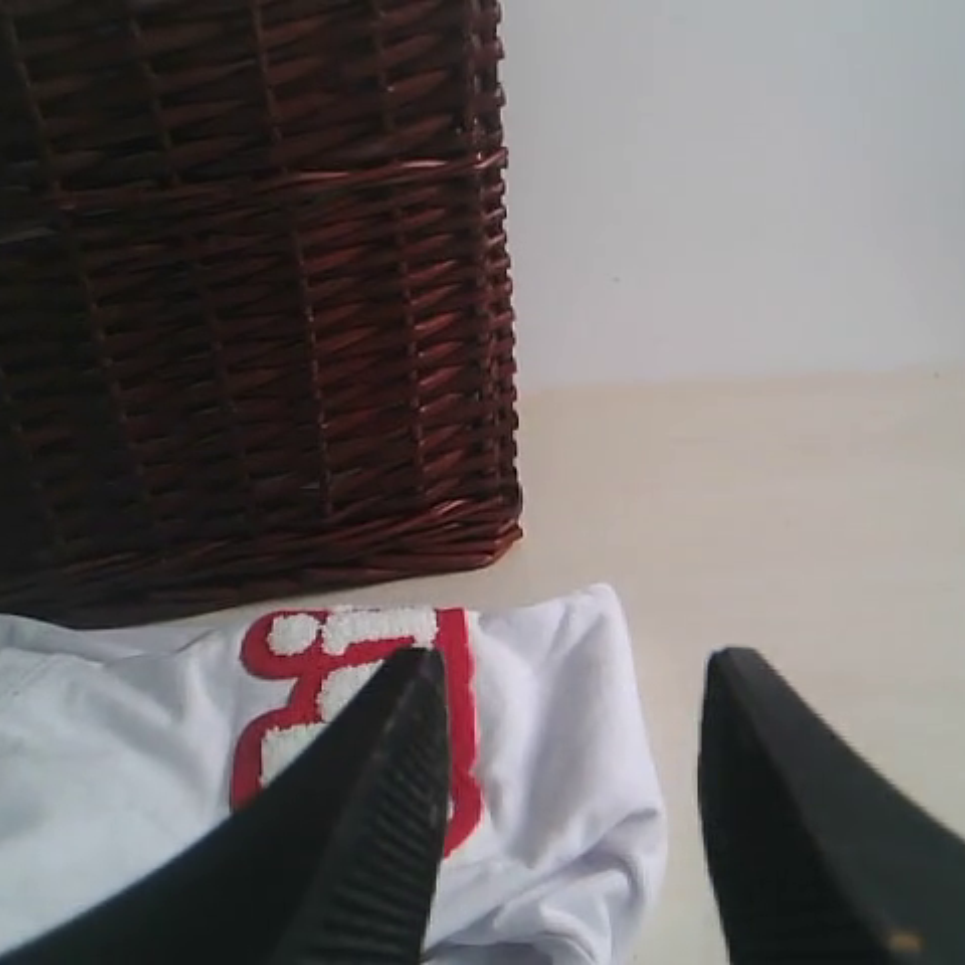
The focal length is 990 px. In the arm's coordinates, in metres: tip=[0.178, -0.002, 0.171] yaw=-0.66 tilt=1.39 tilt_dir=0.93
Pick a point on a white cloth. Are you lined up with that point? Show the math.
White cloth: at (87, 752)
Spot straight below the gripper: below the picture
Error right in the picture ~ -0.180 m
Error up in the picture ~ 0.165 m
Picture right, in the arm's axes = (cos(yaw), sin(yaw)) = (cos(-0.66), sin(-0.66)) = (0.790, -0.613)
Picture up, in the arm's axes = (-sin(yaw), cos(yaw)) = (0.613, 0.790)
Move = error right * picture right + error up * picture up = -0.180 * (0.790, -0.613) + 0.165 * (0.613, 0.790) = (-0.041, 0.241) m
Target = tip + move = (0.178, -0.002) + (-0.041, 0.241) = (0.137, 0.239) m
Length of the move = sqrt((-0.041)**2 + 0.241**2) = 0.244 m
Lined up (within 0.02 m)? 0.244 >= 0.02, so no
